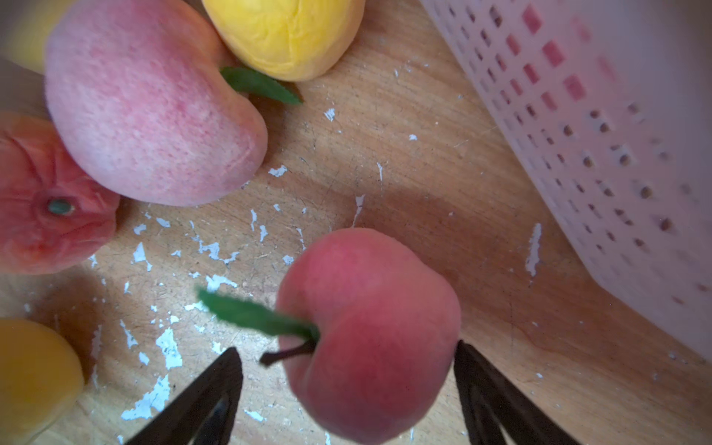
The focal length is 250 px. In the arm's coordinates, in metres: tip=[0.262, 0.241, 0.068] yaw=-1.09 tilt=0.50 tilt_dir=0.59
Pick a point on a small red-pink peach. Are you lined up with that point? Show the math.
Small red-pink peach: pixel (369, 332)
Going straight down, the gripper lands at: (350, 360)
Offset right in the image: about 0.007 m
Offset up in the image: about 0.017 m
Image right, in the arm's axes = (cos(yaw), sin(yaw)) = (cos(-1.09), sin(-1.09)) = (0.462, -0.887)
Image up, in the arm's axes = (-sin(yaw), cos(yaw)) = (0.887, 0.462)
Move = offset right * image right + offset up * image up = 0.007 * (0.462, -0.887) + 0.017 * (0.887, 0.462) = (0.018, 0.002) m
New position = tip + move = (0.262, 0.241) + (0.018, 0.002) = (0.280, 0.243) m
Distance to move = sqrt(0.018^2 + 0.002^2) = 0.018 m
Lined up (within 0.02 m)? 0.018 < 0.02, so yes
